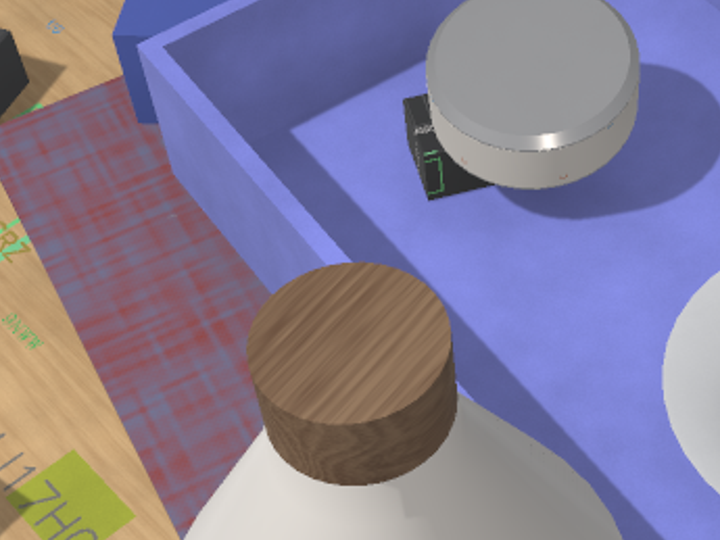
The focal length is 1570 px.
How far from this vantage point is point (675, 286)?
24.47 inches

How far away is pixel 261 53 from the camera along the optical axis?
2.200 ft

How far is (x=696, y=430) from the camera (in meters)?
0.56

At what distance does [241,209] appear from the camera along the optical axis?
62.2 centimetres

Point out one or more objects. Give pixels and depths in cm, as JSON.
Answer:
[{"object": "can", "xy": [533, 84], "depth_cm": 61.4}]
